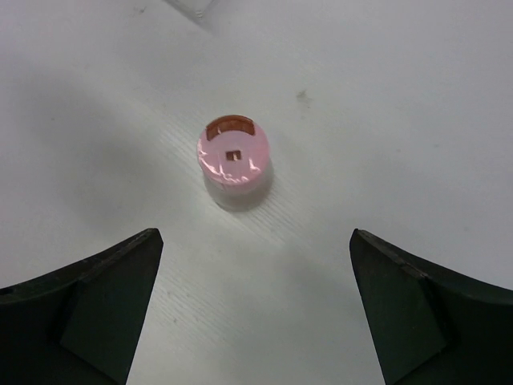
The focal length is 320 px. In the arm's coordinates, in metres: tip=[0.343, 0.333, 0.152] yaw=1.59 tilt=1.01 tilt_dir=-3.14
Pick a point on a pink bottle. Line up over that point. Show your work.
Pink bottle: pixel (234, 160)
Spot straight below the gripper: (253, 238)
Gap right in the image ≈ -0.012 m
Gap up in the image ≈ 0.047 m
Image right, in the arm's axes = (cos(yaw), sin(yaw)) = (cos(1.59), sin(1.59)) = (-0.019, 1.000)
Image up, in the arm's axes = (-sin(yaw), cos(yaw)) = (-1.000, -0.019)
Move = gap right * image right + gap up * image up = -0.012 * (-0.019, 1.000) + 0.047 * (-1.000, -0.019) = (-0.047, -0.013) m
Target = tip + move = (0.343, 0.333) + (-0.047, -0.013) = (0.296, 0.320) m
Distance to move = sqrt((-0.047)^2 + (-0.013)^2) = 0.049 m
Lined up to begin with (within 0.02 m)? 0.049 >= 0.02, so no
